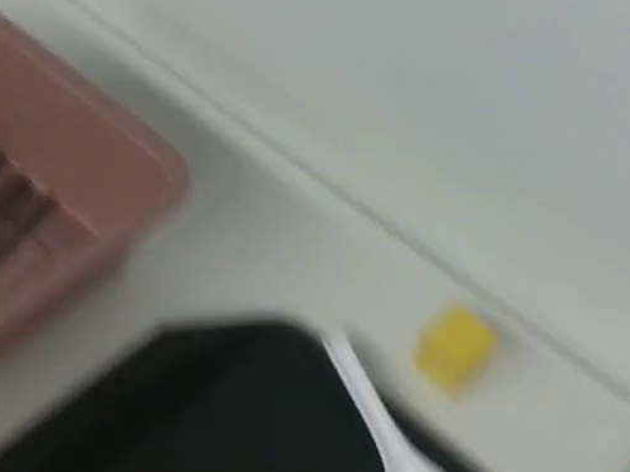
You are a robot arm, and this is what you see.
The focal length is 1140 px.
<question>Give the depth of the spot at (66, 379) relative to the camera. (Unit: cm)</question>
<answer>~67.8 cm</answer>
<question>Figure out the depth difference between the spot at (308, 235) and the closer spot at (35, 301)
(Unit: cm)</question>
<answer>~15.1 cm</answer>
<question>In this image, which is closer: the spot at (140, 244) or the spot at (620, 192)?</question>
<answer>The spot at (620, 192)</answer>
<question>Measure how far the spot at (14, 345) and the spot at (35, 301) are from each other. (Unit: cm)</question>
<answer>~7.7 cm</answer>
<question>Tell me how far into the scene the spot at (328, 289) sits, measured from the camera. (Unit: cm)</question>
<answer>~74.3 cm</answer>
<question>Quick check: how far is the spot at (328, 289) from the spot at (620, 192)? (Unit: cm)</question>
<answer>~20.1 cm</answer>
